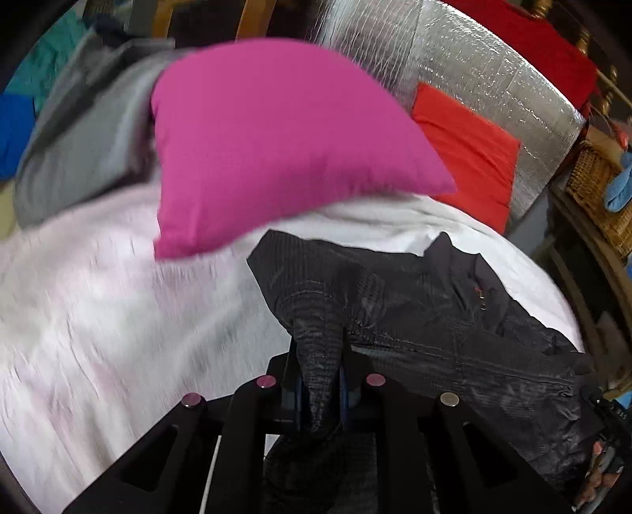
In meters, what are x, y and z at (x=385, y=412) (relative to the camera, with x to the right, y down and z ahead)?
(0.020, 0.042, 0.060)

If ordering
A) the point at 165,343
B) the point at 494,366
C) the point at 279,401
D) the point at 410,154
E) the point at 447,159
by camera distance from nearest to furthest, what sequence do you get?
the point at 279,401, the point at 165,343, the point at 494,366, the point at 410,154, the point at 447,159

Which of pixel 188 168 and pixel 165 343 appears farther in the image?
pixel 188 168

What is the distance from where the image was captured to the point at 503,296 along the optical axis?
0.27 meters

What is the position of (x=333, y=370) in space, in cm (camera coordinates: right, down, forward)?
(0.7, 3.8, 8.8)

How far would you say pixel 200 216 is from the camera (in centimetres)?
20.7

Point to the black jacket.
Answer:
[427, 328]

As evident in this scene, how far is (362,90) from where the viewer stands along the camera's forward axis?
10.25 inches

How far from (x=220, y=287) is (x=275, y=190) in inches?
4.08

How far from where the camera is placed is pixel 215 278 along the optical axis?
0.21m

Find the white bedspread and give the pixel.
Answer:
[99,317]

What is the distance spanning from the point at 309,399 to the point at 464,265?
293mm

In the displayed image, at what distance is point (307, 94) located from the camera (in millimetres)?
221

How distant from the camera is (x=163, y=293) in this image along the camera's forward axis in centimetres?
18.2

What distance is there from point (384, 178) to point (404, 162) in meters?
0.04

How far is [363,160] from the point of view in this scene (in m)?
0.24

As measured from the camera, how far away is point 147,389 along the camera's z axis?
5.07 inches

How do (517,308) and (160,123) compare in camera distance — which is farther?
(517,308)

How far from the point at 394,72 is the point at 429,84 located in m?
0.12
